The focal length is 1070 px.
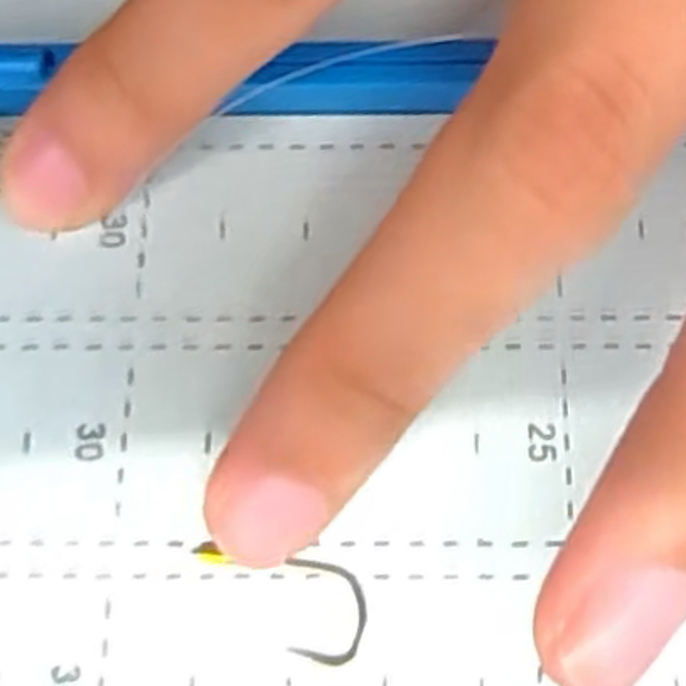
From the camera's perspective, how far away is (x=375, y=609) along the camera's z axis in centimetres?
11.5

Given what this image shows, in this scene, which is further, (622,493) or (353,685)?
(353,685)

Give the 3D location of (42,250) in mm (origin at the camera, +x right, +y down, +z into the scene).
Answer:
(-36, -11, 130)

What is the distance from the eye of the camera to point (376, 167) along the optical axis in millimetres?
129

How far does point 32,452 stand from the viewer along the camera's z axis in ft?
0.403

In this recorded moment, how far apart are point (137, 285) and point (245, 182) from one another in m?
0.018

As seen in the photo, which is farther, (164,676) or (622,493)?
(164,676)

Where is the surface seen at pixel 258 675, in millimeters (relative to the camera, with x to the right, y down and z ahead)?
(-9, 34, 114)

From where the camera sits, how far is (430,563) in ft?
0.383

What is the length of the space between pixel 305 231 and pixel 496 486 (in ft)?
0.122

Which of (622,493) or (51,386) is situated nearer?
(622,493)

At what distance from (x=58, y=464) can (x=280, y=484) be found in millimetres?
30

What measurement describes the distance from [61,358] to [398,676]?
2.04 inches

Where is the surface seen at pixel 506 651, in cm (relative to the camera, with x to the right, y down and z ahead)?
(1.7, 3.2, 11.3)

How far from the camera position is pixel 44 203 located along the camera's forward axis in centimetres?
12.5

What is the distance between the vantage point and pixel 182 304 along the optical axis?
0.127 metres

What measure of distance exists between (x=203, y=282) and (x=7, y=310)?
0.91 inches

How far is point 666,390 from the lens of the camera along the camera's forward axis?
0.089 meters

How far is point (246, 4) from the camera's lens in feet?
0.349

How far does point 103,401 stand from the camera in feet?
0.407

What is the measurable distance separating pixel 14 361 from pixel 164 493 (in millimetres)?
24
